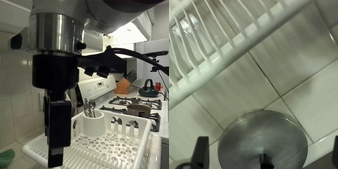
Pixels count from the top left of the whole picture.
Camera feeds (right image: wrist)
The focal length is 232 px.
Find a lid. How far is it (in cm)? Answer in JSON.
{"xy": [257, 139], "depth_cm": 37.8}
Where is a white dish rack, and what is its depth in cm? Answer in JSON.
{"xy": [197, 79], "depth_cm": 24.8}
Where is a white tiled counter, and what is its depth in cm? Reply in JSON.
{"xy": [325, 98], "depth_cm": 37.5}
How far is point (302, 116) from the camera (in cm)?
38.9
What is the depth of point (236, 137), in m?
0.380
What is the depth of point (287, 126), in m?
0.369
